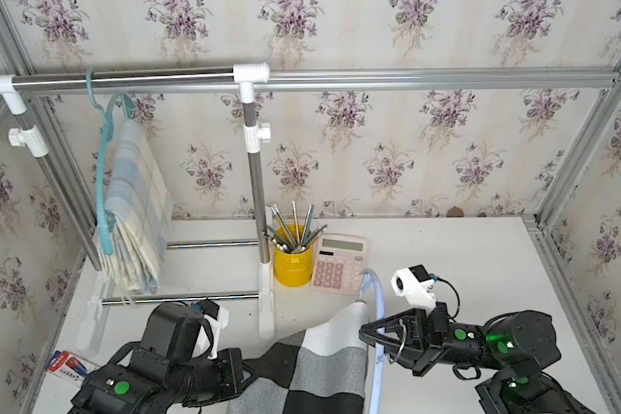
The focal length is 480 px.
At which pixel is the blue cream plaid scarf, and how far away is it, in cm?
(140, 213), 84.9 cm
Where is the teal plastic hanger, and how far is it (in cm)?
(109, 219), 77.5 cm
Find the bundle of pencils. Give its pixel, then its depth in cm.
(294, 235), 106.9 cm
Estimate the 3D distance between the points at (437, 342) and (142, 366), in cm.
35.6
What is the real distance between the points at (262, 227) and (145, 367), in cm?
47.3
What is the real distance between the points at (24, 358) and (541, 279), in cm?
115.7
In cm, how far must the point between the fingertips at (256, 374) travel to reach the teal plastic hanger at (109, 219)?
34.5
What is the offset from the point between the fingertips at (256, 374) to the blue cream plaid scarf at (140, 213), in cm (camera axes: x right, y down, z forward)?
-21.7, -26.3, 10.2
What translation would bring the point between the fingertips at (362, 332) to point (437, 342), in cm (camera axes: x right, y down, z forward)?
8.7, 0.6, -3.9
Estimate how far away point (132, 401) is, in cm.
50.3
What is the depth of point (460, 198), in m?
1.239
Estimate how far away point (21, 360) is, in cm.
97.1
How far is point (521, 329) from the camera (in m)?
0.556
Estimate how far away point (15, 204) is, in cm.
96.2
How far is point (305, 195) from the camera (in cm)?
123.0
